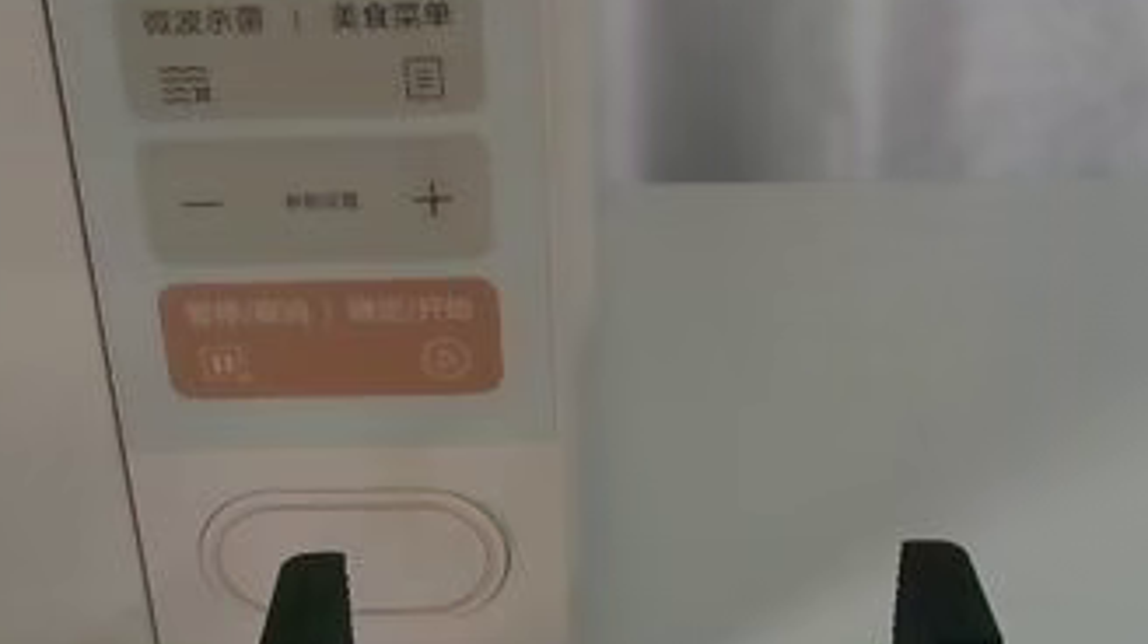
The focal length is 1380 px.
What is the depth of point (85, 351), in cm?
24.1
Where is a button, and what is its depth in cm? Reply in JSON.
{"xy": [425, 551], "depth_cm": 25.7}
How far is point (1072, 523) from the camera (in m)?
0.324
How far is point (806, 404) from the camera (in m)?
0.372
